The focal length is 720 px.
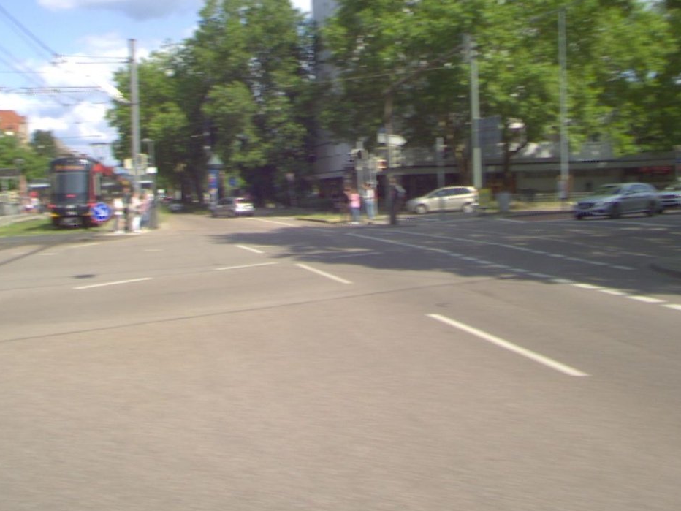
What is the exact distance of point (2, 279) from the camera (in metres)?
13.1

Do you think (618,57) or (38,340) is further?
(618,57)

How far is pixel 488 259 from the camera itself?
15.4 metres

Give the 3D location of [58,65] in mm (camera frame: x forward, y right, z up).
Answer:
(29588, -12130, 7832)

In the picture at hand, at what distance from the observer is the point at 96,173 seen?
3478 centimetres

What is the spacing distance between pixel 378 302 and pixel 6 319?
15.9ft

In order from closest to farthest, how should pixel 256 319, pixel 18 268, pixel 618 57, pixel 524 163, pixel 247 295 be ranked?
1. pixel 256 319
2. pixel 247 295
3. pixel 18 268
4. pixel 618 57
5. pixel 524 163

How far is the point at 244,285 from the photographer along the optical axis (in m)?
11.6

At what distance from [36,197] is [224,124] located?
741 inches

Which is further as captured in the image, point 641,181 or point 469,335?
point 641,181

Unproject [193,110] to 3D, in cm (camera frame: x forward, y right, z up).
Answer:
(7320, -1535, 1451)

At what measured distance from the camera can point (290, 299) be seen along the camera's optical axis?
10.2 metres

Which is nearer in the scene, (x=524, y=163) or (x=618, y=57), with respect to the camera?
(x=618, y=57)

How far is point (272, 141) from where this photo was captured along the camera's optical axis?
2931 inches

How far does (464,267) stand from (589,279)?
2.43m

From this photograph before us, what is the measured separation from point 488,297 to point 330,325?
316 cm

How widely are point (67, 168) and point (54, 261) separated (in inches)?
718

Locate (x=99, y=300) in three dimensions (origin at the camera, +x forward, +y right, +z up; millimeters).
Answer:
(10105, -3451, -620)

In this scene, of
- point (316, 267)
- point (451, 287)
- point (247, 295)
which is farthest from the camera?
point (316, 267)

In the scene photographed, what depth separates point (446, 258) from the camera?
15595 mm

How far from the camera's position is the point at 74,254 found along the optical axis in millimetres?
18602

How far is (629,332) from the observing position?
7.98 meters

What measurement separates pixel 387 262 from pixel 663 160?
59353 mm
